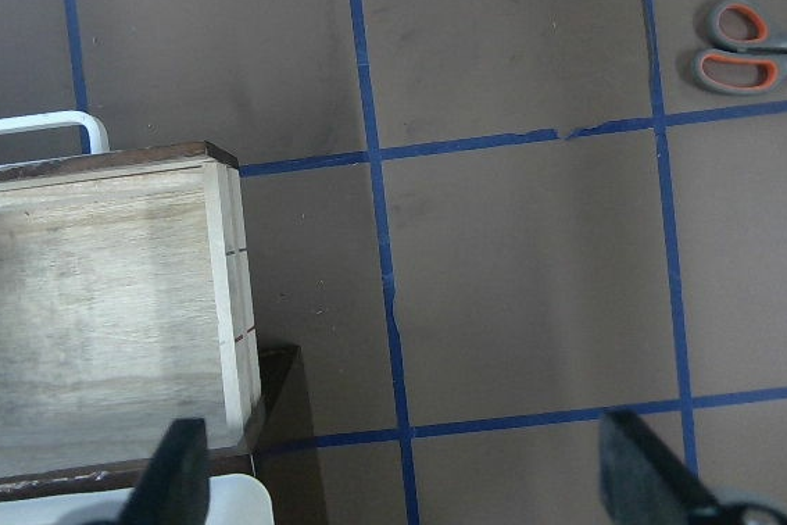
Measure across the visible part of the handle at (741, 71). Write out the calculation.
True span ~ 3.3 cm
Edge pixels: (739, 95), (743, 55)
Span in the image = sqrt((743 - 739)**2 + (95 - 55)**2) = 40 px
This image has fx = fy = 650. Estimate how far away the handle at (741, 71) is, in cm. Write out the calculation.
Distance from the camera = focal length * true span / span in the image = 650 * 3.3 / 40 = 53.6 cm
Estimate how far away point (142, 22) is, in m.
0.549
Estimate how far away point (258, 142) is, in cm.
55.0
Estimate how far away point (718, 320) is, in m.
0.540
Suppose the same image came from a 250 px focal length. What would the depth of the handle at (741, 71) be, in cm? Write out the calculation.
Distance from the camera = focal length * true span / span in the image = 250 * 3.3 / 40 = 20.6 cm
